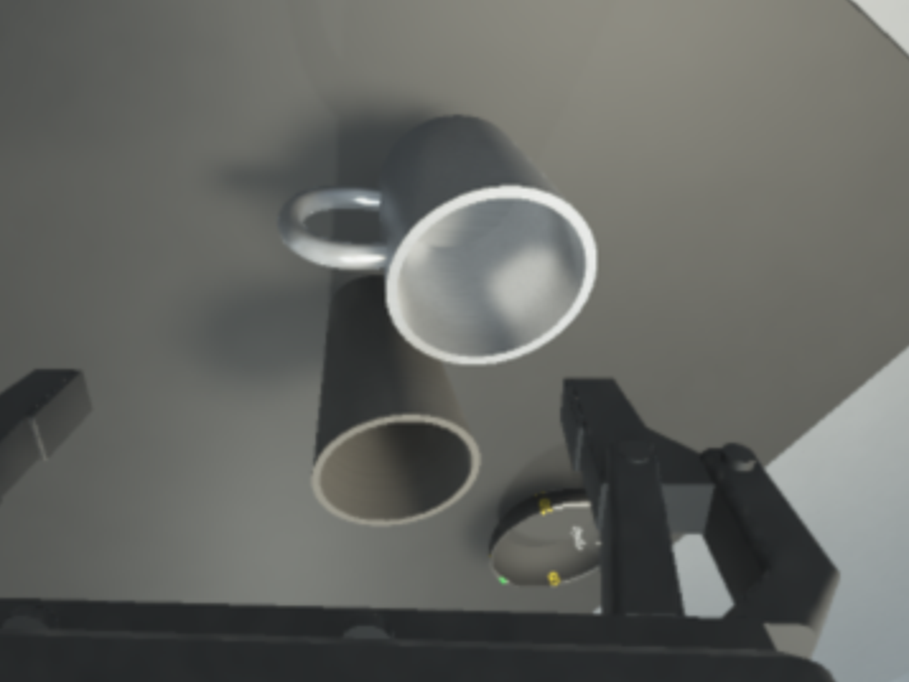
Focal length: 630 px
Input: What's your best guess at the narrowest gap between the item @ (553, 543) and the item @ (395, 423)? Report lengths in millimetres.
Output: Around 167 mm
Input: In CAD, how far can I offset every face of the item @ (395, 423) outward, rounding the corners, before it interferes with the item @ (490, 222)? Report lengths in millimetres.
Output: Around 10 mm
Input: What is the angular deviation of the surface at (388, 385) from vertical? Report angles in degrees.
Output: Around 6 degrees
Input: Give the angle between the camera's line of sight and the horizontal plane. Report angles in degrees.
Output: Around 48 degrees
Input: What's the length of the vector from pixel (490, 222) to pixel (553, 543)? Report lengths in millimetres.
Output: Around 306 mm
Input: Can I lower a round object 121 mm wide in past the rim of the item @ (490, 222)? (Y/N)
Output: N
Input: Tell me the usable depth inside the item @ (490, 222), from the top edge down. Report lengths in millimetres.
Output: Around 79 mm
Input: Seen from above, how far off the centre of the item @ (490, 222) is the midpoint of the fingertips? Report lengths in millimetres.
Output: Around 80 mm
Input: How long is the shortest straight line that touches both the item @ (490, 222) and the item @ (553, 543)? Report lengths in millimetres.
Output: Around 206 mm
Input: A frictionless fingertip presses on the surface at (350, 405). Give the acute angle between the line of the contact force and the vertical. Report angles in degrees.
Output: Around 84 degrees
